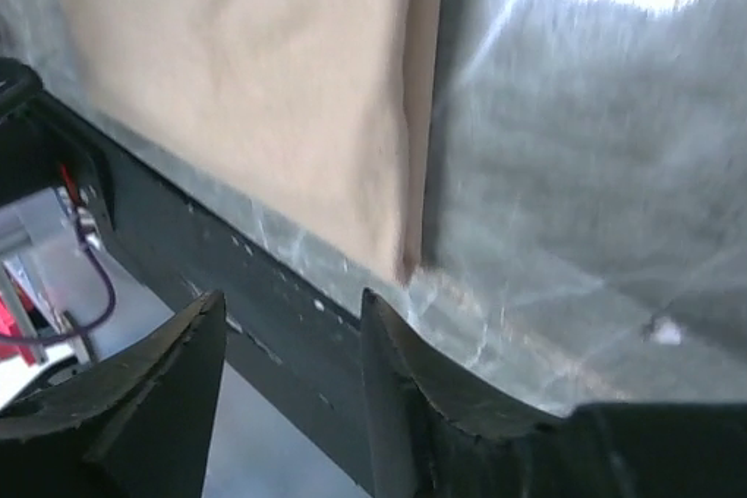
**How far in front of the end effector tip, along its axis, is the wrinkled tan cloth at (252, 21) in meters?**
0.096

**How far is the wrinkled tan cloth at (252, 21) laterally from where the fingertips are in meters? Count right as positive.**
-0.015

